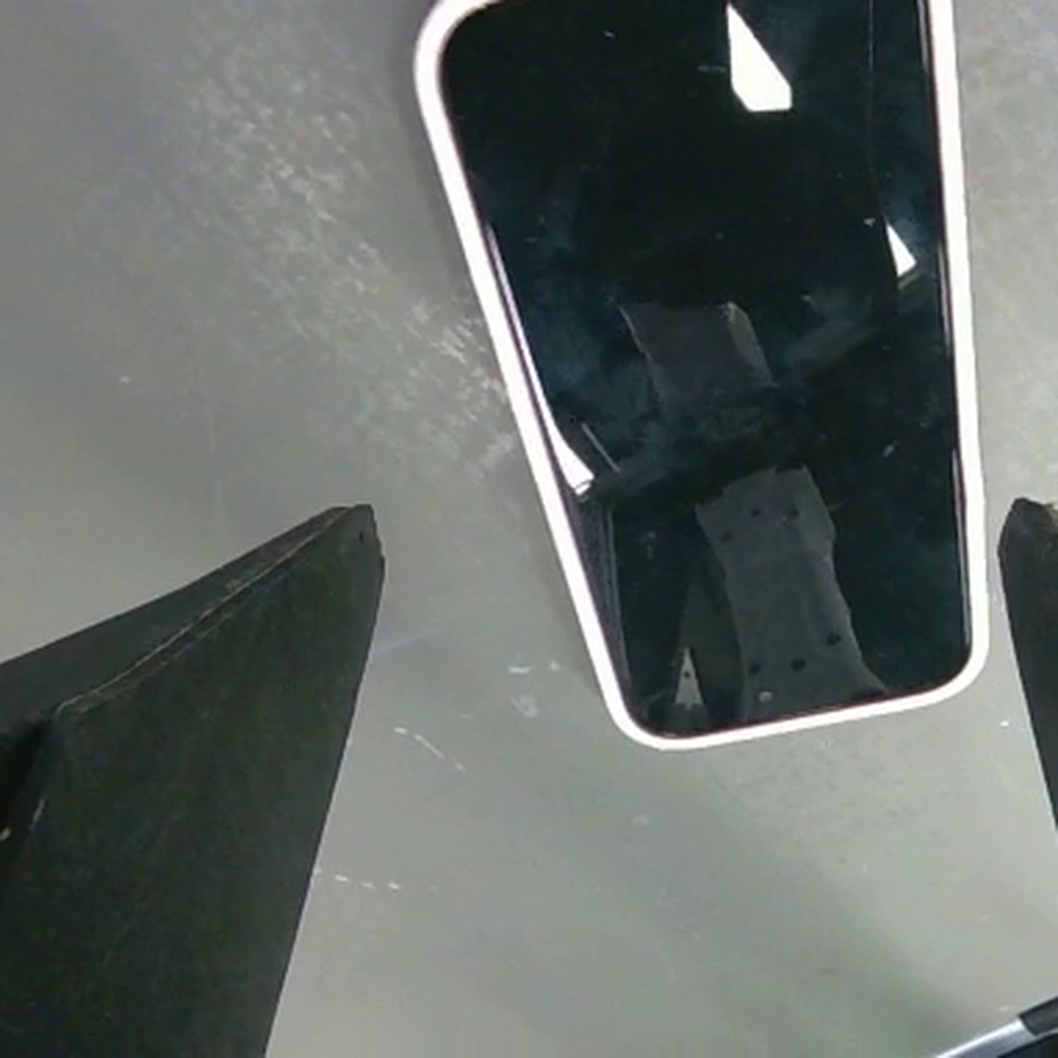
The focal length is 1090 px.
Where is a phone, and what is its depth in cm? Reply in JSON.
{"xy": [693, 123], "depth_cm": 16.3}
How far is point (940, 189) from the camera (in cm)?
17.1
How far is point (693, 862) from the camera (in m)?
0.256
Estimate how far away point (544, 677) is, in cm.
22.3
